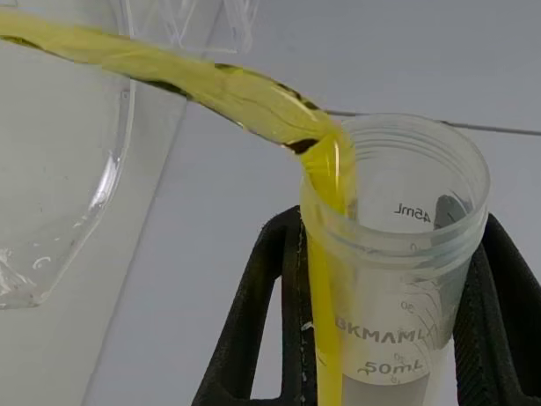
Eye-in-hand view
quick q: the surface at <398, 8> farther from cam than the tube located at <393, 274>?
yes
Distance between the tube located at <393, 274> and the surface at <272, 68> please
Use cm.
37.5cm
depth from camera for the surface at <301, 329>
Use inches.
3.8in
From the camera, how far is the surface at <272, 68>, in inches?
17.8in
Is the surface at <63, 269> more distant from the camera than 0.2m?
yes
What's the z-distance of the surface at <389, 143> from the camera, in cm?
11.8cm
